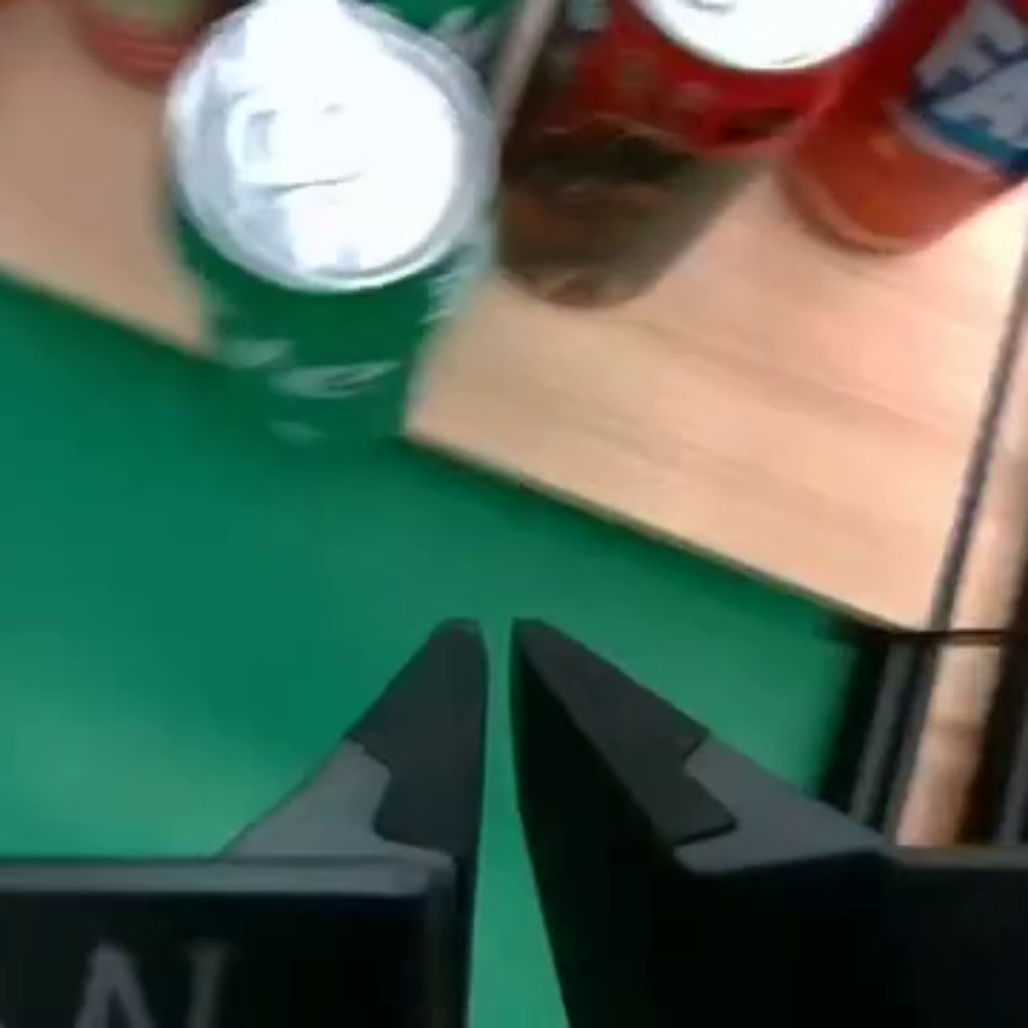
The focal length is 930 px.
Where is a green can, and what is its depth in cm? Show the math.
Location: (335, 158)
Edge pixels: (175, 224), (484, 224)
Span in the image = 484 − 175 = 309 px
Real span ≈ 5.5 cm
Distance from the camera = focal length × real span ÷ span in the image = 930 × 5.5 ÷ 309 = 16.6 cm
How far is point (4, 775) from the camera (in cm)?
29.7
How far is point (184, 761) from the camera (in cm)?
30.5
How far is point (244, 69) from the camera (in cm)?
16.3
